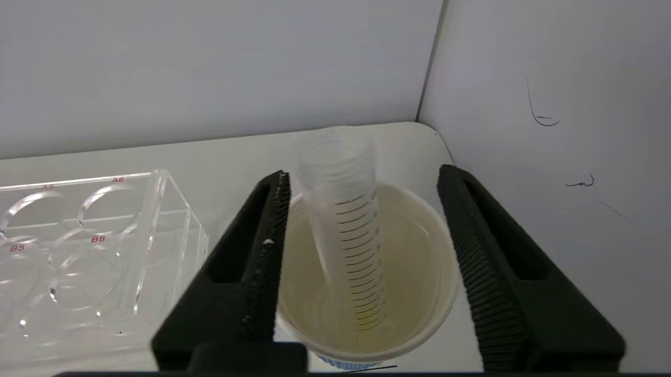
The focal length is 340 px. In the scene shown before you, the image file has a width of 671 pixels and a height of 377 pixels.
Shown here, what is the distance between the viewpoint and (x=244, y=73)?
27.0cm

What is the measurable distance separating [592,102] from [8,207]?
28.4cm

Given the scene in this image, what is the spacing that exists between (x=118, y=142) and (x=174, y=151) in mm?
55

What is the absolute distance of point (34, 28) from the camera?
22.3 centimetres

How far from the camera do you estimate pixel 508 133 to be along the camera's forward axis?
200mm

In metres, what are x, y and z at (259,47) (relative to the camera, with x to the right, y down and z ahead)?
(-0.059, -0.110, 0.256)

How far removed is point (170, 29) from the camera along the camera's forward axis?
0.236 meters

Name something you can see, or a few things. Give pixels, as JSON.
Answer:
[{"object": "empty graduated tube", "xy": [346, 225]}]

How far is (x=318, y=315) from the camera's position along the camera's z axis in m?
0.139

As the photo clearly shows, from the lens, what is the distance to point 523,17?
0.174 metres

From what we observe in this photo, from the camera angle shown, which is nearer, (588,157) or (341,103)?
(588,157)

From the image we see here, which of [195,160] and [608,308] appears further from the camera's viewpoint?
[195,160]

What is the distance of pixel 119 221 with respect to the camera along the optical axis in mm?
175

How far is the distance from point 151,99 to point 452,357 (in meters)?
0.289

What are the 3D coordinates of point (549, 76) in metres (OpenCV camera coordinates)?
(0.101, -0.056, 0.162)

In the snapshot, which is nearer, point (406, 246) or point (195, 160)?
point (406, 246)

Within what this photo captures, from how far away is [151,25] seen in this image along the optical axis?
232mm

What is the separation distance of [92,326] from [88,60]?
18.5cm
